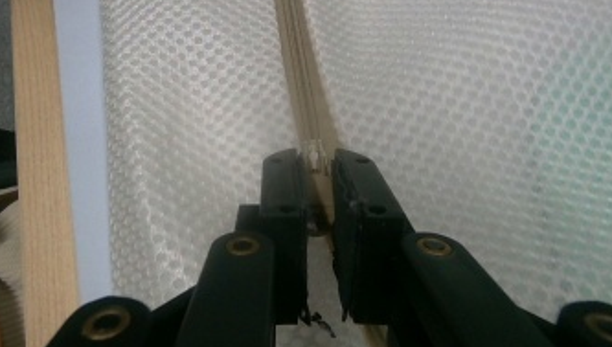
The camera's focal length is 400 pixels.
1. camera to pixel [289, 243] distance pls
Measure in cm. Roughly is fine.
8 centimeters.
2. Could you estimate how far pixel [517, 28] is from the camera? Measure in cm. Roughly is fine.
15 centimeters.
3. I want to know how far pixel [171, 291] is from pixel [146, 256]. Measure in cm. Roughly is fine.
3 centimeters.
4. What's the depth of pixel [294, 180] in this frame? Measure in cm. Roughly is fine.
9 centimeters.
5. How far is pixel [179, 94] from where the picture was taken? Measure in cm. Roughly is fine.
13 centimeters.
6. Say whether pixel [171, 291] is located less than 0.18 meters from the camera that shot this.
Yep.
